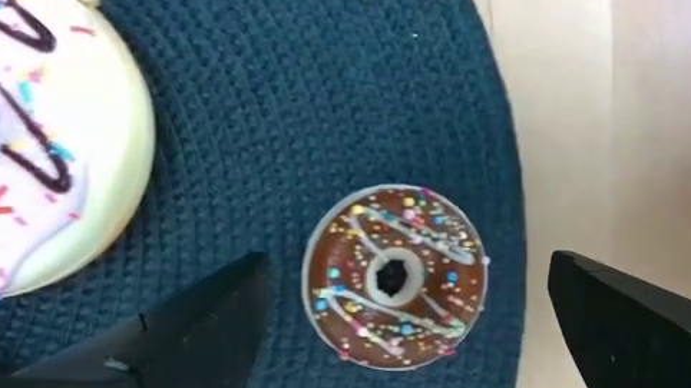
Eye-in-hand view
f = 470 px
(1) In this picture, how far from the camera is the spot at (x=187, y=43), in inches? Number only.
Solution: 5.4
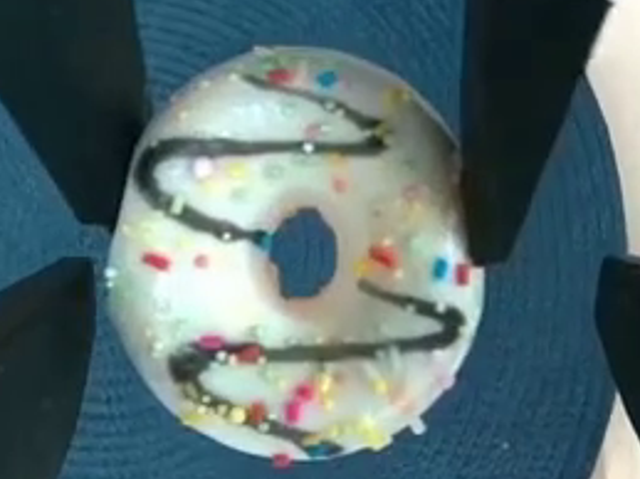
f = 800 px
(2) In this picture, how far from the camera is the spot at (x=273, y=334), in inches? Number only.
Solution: 3.6
